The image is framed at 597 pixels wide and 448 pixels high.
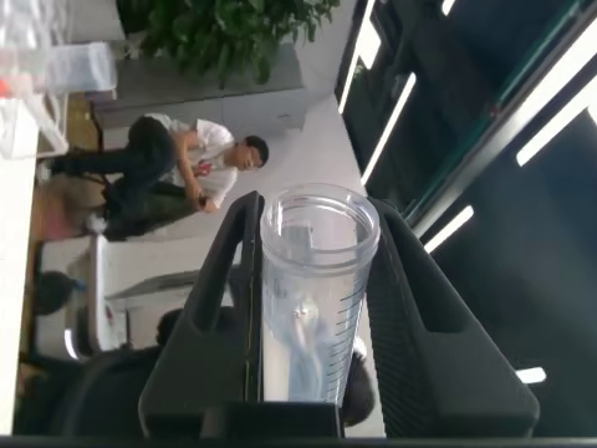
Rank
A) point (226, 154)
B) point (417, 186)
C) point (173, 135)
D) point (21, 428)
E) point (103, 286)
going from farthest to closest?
point (417, 186) → point (226, 154) → point (173, 135) → point (103, 286) → point (21, 428)

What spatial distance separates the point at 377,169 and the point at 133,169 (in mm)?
3776

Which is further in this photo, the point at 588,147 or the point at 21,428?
the point at 588,147

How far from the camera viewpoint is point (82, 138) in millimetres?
2762

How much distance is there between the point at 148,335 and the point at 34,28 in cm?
297.0

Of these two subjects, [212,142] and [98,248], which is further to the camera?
[212,142]

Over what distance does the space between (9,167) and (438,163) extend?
4.555m

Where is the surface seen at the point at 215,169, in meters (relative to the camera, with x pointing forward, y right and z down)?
(2.429, -0.502, -0.327)

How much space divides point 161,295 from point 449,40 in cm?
375.9

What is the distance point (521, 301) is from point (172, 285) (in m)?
3.773

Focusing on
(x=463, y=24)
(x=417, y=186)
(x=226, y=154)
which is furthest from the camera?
(x=417, y=186)

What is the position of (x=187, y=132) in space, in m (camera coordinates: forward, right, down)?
(2.259, -0.630, -0.516)

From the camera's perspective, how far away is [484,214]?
173.63 inches

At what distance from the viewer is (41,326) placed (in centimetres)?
164.6

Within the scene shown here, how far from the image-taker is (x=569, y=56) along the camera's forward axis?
265.2cm

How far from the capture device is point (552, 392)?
13.639ft

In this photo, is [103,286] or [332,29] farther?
[332,29]

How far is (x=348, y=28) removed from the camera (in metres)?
4.115

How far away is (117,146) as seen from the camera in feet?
10.490

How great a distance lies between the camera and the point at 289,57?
3336 mm

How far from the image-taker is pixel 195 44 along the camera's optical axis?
271.7 cm

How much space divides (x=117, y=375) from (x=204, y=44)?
239.2cm

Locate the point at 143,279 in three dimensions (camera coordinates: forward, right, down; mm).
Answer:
(1845, -722, 258)
